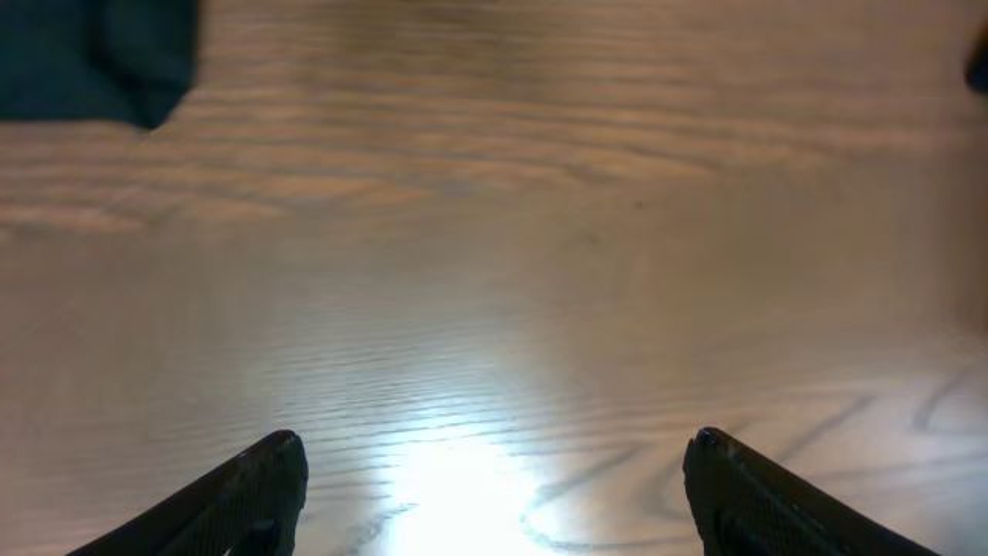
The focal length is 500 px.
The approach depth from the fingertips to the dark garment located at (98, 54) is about 174 millimeters.
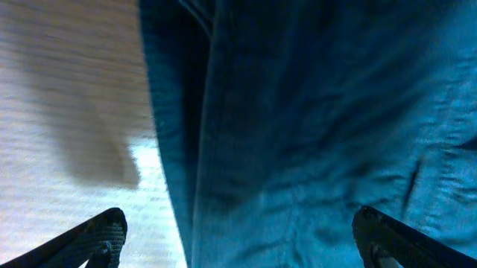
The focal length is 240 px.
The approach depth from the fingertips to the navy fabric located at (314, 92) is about 35 millimeters.
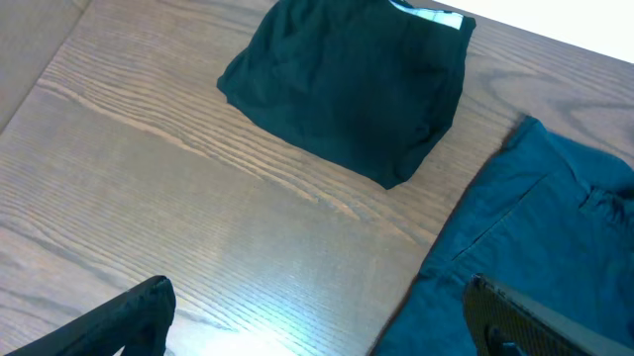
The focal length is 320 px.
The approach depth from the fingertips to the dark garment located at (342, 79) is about 367 millimeters.
